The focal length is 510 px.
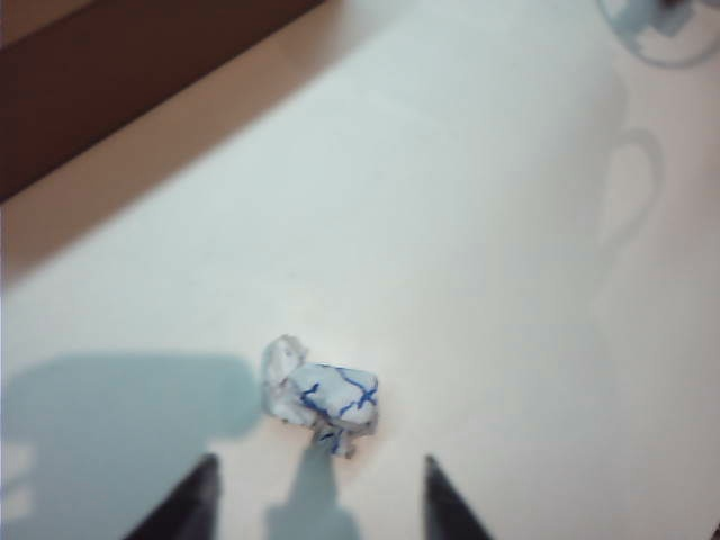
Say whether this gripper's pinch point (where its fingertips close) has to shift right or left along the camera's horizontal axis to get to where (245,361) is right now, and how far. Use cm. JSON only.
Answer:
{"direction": "left", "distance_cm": 3.7}

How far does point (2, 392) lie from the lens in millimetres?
174

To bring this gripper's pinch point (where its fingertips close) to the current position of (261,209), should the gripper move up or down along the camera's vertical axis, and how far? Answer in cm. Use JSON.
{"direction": "up", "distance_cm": 6.3}

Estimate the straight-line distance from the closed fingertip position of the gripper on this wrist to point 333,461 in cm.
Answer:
9.8

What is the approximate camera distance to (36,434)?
17.2 centimetres

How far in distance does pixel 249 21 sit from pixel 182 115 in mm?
48

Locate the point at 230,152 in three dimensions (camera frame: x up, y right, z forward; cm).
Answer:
(5.0, -5.9, 21.6)

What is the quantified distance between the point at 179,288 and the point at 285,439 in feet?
0.23

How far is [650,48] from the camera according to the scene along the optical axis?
0.28 meters

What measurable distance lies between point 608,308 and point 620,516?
0.08 metres

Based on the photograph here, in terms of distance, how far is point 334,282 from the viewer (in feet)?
0.68

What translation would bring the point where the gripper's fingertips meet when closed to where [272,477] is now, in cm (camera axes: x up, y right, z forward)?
(-3.5, -2.5, 8.7)

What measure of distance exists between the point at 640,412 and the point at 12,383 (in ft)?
0.79

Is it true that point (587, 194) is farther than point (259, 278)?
Yes

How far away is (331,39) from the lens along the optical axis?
0.795 feet

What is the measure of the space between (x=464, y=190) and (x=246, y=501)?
0.505 ft

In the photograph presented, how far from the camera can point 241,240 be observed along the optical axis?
20.5 centimetres

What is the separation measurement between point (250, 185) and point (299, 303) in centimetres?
5.5

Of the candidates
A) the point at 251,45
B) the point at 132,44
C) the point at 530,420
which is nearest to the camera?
the point at 132,44

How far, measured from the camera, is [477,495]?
0.19m

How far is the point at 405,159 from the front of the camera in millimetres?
231

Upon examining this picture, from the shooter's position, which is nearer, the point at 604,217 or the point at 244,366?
the point at 244,366

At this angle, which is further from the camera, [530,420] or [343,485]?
[530,420]

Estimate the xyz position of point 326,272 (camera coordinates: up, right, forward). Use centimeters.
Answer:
(-0.1, -1.7, 20.8)

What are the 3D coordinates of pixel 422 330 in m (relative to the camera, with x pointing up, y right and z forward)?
(-0.024, 0.022, 0.209)

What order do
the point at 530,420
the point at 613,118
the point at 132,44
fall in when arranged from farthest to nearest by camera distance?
the point at 613,118
the point at 530,420
the point at 132,44

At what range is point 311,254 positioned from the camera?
0.686ft
